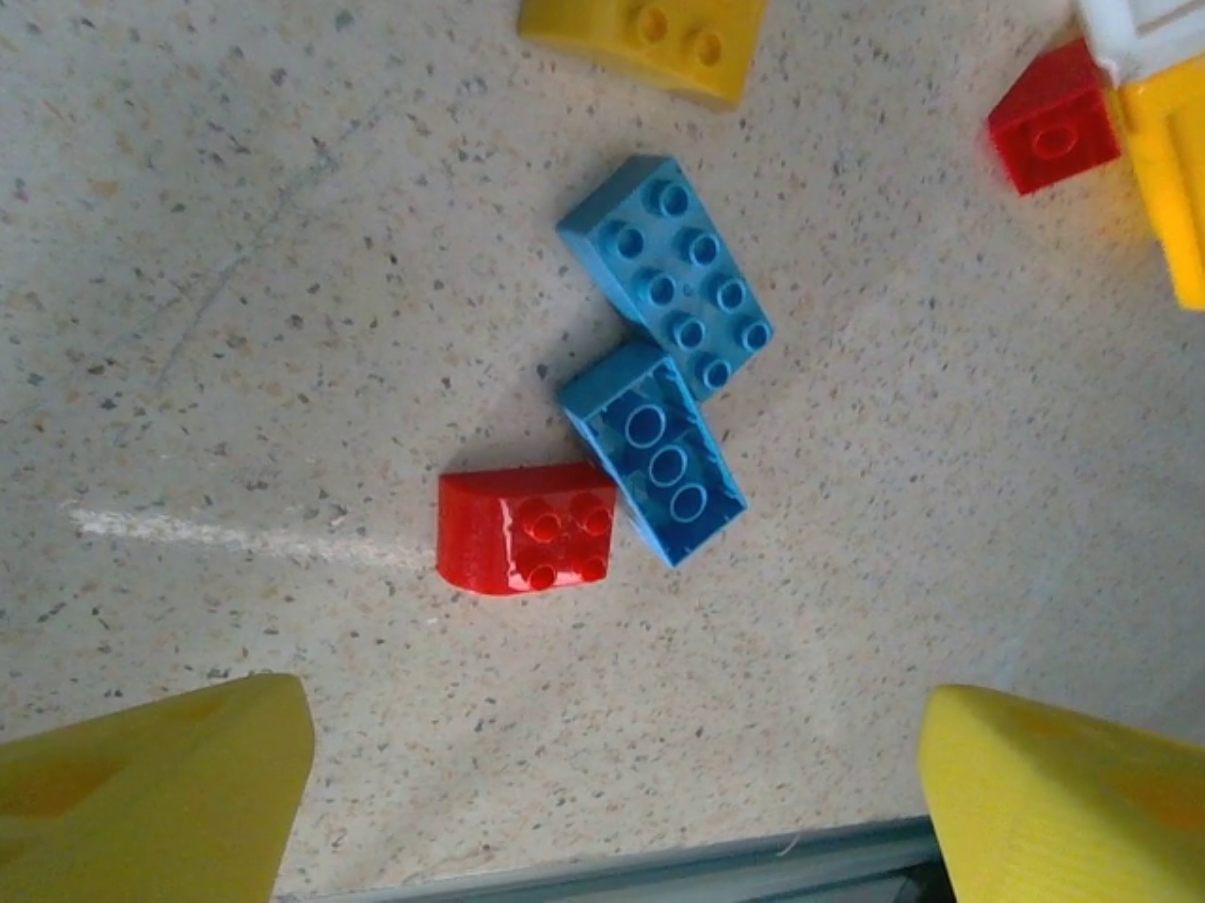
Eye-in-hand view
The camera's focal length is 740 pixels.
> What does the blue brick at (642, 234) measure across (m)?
0.032 m
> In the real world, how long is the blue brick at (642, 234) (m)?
0.064 m
